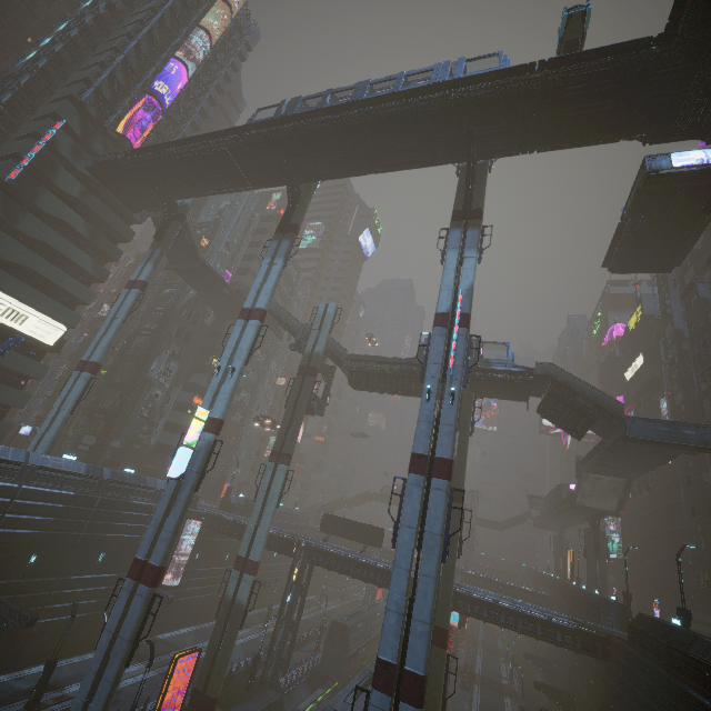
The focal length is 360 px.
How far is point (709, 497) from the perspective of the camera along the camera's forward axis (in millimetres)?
34500

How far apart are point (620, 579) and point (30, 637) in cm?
7805

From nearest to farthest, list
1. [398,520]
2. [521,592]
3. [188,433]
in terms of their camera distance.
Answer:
[398,520] < [188,433] < [521,592]

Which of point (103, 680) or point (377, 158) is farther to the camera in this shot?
point (377, 158)

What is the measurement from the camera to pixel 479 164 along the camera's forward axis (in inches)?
1093

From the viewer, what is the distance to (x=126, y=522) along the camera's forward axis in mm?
32375

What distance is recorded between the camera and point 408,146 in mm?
26906

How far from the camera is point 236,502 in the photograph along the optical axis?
1837 inches

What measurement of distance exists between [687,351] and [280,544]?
50.3 metres

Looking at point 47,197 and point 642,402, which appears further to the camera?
point 642,402

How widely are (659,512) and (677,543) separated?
8329mm

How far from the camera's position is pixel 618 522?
57875 millimetres

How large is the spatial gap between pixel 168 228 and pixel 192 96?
72.1ft

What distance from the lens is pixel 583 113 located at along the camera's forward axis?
22359mm

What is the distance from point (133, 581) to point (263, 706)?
18345mm

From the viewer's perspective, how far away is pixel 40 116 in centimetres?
3559

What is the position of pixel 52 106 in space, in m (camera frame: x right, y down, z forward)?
(-30.47, -25.10, 35.78)

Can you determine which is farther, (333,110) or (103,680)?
(333,110)

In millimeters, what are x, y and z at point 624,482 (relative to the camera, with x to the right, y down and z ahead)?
(31260, 14760, 41250)

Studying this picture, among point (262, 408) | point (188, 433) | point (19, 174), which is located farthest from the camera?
point (262, 408)

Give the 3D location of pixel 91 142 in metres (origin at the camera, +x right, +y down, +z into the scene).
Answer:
(-28.13, -22.68, 37.91)

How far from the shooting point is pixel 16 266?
33781 mm

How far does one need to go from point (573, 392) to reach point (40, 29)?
294 feet
